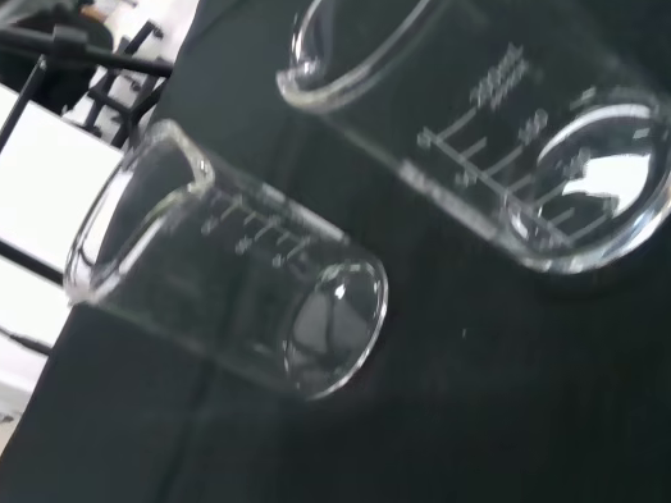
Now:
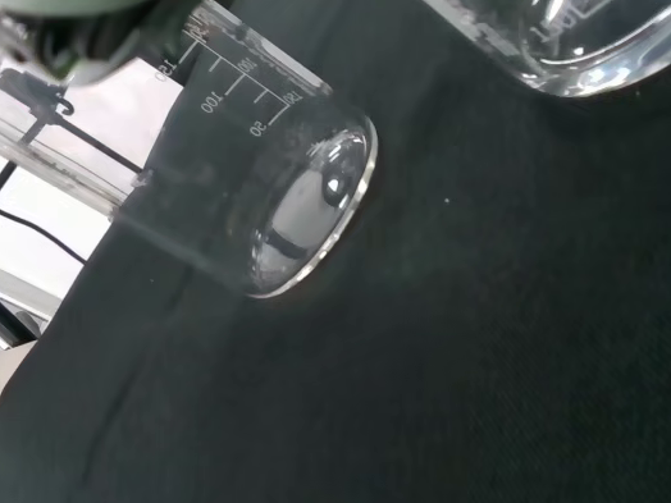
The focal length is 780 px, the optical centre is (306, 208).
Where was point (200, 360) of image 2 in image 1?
[249, 450]
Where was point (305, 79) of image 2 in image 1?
[327, 231]
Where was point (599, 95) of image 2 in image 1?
[567, 272]
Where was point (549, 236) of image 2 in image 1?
[552, 372]
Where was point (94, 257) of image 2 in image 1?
[61, 340]
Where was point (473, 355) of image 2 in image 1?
[513, 456]
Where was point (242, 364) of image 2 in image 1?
[299, 455]
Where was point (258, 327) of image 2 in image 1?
[305, 424]
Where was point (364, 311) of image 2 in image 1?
[410, 417]
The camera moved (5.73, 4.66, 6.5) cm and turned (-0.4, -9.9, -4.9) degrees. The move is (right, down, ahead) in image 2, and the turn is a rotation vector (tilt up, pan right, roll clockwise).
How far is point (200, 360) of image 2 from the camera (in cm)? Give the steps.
In image 1: (249, 450)
Lens distortion: small
Without the rotation = (249, 450) rotated by (0.4, 9.9, 4.9) degrees = (364, 444)
Shift in x = 364 − 200 = 164 px
Pixels from centre = 364 − 306 = 58 px
Depth = (focal length × move right − pixels from centre × move ahead) / shift = (780 × 5.73 − 58 × 6.5) / 164 = (4469.4 − 377) / 164 = 4092.4 / 164 = 25.0 cm
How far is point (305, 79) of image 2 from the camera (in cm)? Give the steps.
In image 1: (327, 231)
Lens distortion: small
Without the rotation = (327, 231) rotated by (0.4, 9.9, 4.9) degrees = (462, 234)
Shift in x = 462 − 305 = 157 px
Pixels from centre = 462 − 306 = 156 px
Depth = (focal length × move right − pixels from centre × move ahead) / shift = (780 × 5.73 − 156 × 6.5) / 157 = (4469.4 − 1014) / 157 = 3455.4 / 157 = 22.0 cm
